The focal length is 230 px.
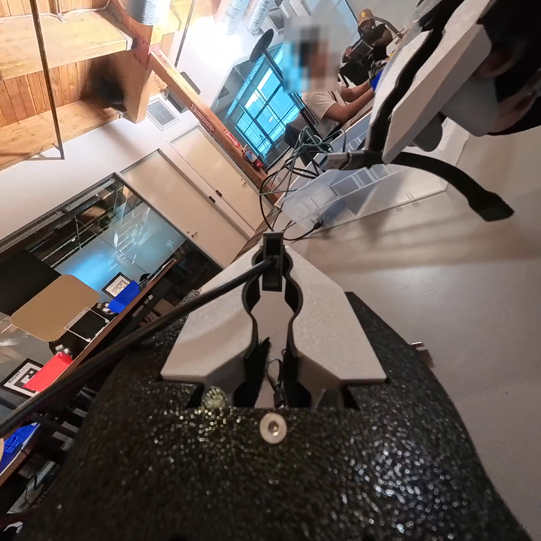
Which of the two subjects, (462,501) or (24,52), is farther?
(24,52)

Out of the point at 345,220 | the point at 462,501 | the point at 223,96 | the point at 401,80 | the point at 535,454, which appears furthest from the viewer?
the point at 223,96

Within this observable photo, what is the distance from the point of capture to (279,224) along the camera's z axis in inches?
31.09

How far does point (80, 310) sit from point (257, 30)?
5941 millimetres

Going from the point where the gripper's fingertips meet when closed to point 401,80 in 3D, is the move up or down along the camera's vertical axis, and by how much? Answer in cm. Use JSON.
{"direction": "up", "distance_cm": 10.6}

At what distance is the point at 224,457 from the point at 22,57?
378.6 cm

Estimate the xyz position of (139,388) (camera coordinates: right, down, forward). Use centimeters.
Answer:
(-3.5, 3.2, 6.0)

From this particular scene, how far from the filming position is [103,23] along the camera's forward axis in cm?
270.2

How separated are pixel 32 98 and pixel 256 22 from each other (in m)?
3.995

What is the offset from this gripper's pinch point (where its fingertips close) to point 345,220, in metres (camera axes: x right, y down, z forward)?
(0.137, -0.077, 0.266)

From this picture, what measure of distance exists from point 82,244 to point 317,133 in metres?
3.486

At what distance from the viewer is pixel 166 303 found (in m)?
3.866

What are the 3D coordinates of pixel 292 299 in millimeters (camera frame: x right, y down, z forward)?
(10, 13, 103)

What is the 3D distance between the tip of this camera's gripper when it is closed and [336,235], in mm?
289

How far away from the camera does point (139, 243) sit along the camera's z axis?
3.698 m

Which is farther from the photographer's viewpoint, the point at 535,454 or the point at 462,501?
the point at 535,454

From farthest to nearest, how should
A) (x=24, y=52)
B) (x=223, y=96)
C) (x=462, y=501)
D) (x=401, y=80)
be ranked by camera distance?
(x=223, y=96) → (x=24, y=52) → (x=401, y=80) → (x=462, y=501)

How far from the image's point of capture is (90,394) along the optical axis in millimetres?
1906

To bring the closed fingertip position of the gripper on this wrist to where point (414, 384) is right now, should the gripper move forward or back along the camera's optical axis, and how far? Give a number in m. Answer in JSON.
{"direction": "back", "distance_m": 0.090}

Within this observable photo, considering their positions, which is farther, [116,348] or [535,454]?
[535,454]

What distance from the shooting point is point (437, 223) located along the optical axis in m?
0.253

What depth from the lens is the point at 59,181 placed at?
319.6cm

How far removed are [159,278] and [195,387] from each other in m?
1.707

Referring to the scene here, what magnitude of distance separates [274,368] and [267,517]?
0.252 m

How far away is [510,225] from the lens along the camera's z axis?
7.52 inches

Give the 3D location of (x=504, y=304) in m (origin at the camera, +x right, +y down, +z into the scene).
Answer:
(0.160, 0.023, 0.155)

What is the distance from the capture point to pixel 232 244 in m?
4.731
